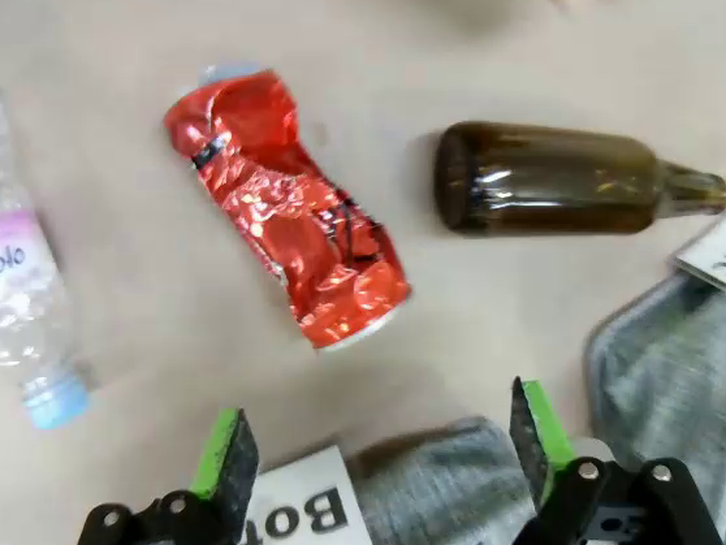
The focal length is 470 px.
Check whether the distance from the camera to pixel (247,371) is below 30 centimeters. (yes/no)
yes

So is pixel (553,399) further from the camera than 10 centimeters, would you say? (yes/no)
yes

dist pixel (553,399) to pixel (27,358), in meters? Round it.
0.28 meters

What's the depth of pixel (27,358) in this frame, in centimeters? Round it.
17 centimeters

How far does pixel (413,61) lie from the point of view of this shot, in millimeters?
230 millimeters

